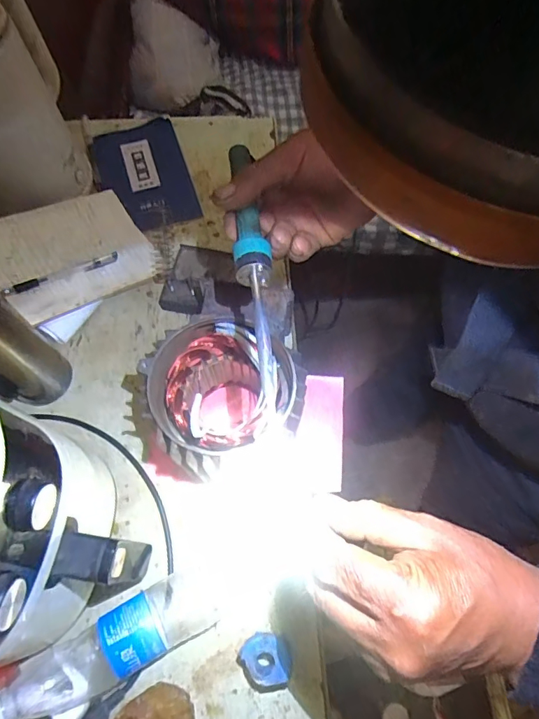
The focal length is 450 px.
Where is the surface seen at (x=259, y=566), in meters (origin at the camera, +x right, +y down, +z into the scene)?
(-0.011, 0.234, 0.506)

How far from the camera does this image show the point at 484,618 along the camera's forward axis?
0.21 meters

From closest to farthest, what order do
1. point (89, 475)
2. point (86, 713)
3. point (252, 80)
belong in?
1. point (86, 713)
2. point (89, 475)
3. point (252, 80)

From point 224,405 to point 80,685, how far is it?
12.66 inches

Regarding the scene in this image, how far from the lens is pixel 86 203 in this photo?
0.66 meters

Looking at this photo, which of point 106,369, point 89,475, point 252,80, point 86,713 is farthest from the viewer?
point 252,80

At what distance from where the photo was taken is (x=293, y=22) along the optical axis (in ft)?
3.73

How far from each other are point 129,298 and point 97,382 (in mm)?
125

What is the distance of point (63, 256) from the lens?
0.62 m

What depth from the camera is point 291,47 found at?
1.16 meters

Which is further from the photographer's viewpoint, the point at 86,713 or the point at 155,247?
the point at 155,247

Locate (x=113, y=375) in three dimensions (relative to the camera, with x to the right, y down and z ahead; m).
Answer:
(-0.206, 0.022, 0.605)

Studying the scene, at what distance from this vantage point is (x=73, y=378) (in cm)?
59.6

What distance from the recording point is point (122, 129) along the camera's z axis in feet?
2.49

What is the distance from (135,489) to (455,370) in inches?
15.22

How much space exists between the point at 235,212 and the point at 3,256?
1.350 feet

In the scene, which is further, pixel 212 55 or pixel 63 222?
pixel 212 55

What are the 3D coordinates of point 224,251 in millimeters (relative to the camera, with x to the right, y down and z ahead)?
(-66, -156, 668)

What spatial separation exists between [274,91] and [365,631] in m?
1.30

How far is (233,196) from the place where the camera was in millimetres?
331

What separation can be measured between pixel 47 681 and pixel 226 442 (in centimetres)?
28.6

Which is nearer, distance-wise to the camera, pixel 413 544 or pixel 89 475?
pixel 413 544

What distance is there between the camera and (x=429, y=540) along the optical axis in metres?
0.24
